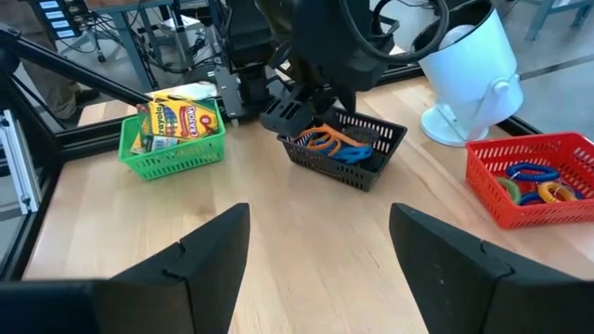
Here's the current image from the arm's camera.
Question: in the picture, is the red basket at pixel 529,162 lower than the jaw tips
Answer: No.

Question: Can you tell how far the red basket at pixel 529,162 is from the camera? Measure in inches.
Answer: Roughly 16.1 inches from the viewpoint.

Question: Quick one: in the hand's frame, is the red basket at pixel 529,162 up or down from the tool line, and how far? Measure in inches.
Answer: Shift 3.3 inches down.

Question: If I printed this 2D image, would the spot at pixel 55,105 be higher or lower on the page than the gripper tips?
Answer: The spot at pixel 55,105 is higher in the 2D image.

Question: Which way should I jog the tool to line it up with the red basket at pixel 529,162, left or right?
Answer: Right, as far as I can tell.

